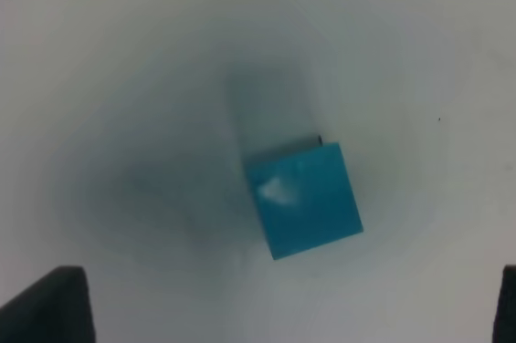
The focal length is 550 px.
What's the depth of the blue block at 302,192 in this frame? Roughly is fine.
The blue block at 302,192 is at a depth of 23 centimeters.
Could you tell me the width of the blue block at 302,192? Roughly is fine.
The estimated width of the blue block at 302,192 is 4 centimeters.
